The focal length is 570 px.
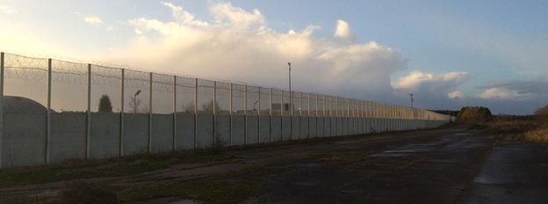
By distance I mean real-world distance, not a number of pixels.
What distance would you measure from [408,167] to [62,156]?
1250cm

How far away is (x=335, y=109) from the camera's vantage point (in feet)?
194

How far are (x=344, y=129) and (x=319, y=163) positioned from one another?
3888 cm

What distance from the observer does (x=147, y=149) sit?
2627 cm

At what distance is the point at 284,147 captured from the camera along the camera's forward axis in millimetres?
34812

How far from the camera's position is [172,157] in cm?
2442

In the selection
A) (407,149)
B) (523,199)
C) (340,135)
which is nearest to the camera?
(523,199)

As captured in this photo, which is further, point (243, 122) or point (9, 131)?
point (243, 122)

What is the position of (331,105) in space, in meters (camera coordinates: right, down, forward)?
(5.80, 0.31, 57.81)

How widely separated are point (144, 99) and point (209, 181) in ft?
41.4

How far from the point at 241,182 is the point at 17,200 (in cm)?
557

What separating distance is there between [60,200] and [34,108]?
1126 centimetres

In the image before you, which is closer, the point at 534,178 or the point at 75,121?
the point at 534,178

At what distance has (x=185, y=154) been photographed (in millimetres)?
26469

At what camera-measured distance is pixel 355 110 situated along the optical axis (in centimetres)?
6688

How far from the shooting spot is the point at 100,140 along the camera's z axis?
2317 centimetres

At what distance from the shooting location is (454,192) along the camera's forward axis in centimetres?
1306

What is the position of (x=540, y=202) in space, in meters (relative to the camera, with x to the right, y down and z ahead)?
(5.31, 2.00, 11.42)

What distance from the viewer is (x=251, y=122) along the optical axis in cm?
3722

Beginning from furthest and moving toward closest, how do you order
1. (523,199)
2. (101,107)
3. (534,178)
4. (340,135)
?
(340,135) > (101,107) > (534,178) > (523,199)

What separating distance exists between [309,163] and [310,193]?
8.39 meters

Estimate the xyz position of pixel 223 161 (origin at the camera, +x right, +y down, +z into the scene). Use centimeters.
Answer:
(-202, 237, 2294)

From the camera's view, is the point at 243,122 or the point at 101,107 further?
the point at 243,122
